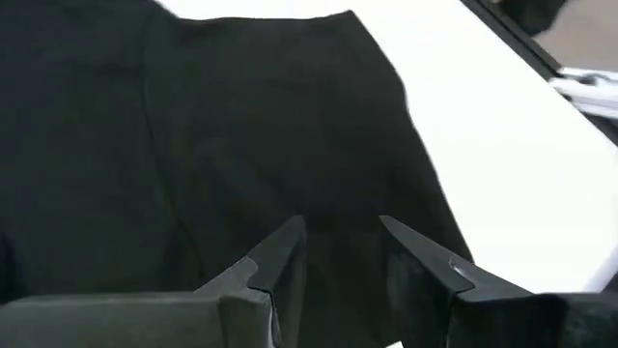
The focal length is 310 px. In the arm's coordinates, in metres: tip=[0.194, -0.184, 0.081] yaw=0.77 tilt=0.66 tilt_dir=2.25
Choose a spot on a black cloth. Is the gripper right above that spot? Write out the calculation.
Black cloth: at (194, 130)
Spot straight below the gripper: (319, 249)
Offset right in the picture ≈ -0.077 m
Offset up in the picture ≈ 0.071 m
Picture right, in the arm's axes = (cos(yaw), sin(yaw)) = (cos(0.77), sin(0.77)) = (0.718, 0.696)
Picture up, in the arm's axes = (-sin(yaw), cos(yaw)) = (-0.696, 0.718)
Move = offset right · picture right + offset up · picture up = -0.077 · (0.718, 0.696) + 0.071 · (-0.696, 0.718) = (-0.105, -0.003) m
Goal = tip + move = (0.194, -0.184) + (-0.105, -0.003) = (0.089, -0.187) m
Distance to move = √((-0.105)² + (-0.003)²) = 0.105 m
Lined up (within 0.02 m)? 0.105 ≥ 0.02, so no
